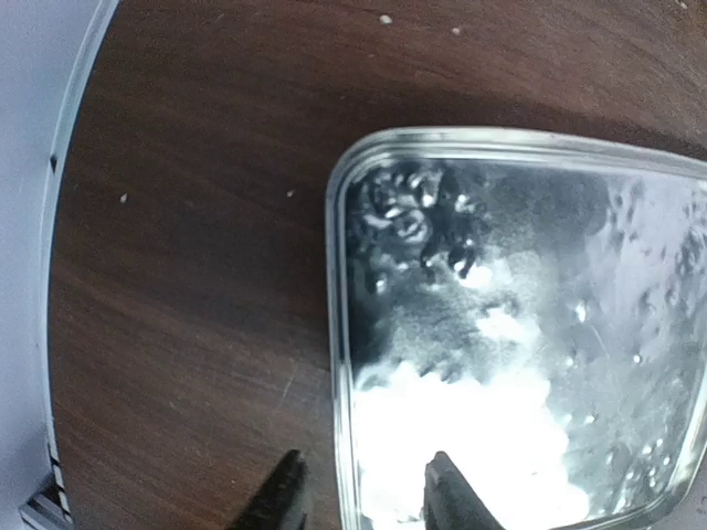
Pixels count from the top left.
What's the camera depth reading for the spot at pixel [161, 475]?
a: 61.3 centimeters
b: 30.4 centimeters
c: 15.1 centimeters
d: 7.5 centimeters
c: 15.1 centimeters
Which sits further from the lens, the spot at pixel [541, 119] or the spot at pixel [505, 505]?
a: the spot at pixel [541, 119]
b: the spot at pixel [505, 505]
b: the spot at pixel [505, 505]
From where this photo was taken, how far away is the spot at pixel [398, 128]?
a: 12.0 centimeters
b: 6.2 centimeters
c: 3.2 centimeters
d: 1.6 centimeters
a: 12.0 centimeters
